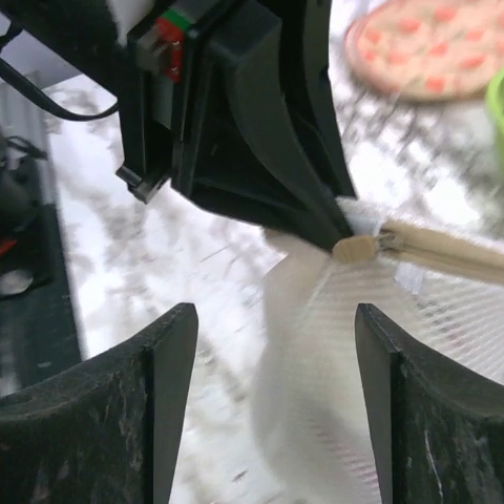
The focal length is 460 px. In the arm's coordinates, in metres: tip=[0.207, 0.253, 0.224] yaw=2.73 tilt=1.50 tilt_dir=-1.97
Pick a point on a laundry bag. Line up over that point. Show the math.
Laundry bag: at (471, 293)
Where the gripper would land: (300, 400)
Offset right in the picture ≈ 0.073 m
Offset up in the picture ≈ 0.016 m
Picture right, in the arm's axes = (cos(yaw), sin(yaw)) = (cos(2.73), sin(2.73)) = (-0.916, 0.400)
Picture up, in the arm's axes = (-sin(yaw), cos(yaw)) = (-0.400, -0.916)
Move = offset right · picture right + offset up · picture up = 0.073 · (-0.916, 0.400) + 0.016 · (-0.400, -0.916) = (-0.073, 0.015) m
Target = tip + move = (0.207, 0.253) + (-0.073, 0.015) = (0.134, 0.268) m
Distance to move = √((-0.073)² + 0.015²) = 0.075 m
Lined up already (within 0.02 m)? 0.075 ≥ 0.02, so no
